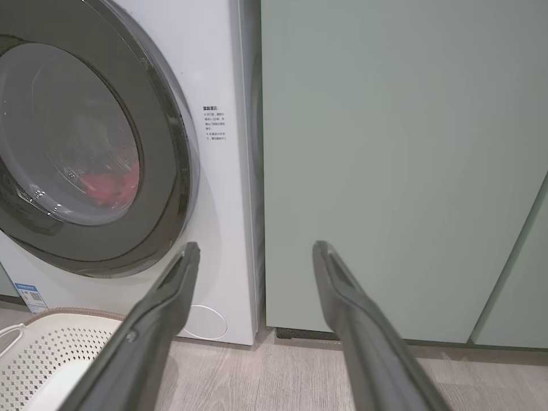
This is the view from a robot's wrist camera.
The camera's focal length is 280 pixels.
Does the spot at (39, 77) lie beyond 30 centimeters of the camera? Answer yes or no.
yes
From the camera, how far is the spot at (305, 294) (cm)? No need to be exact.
57
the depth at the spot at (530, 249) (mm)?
490
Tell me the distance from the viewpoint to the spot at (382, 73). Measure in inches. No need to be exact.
16
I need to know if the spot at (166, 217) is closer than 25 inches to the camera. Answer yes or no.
yes
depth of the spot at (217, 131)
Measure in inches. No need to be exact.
17
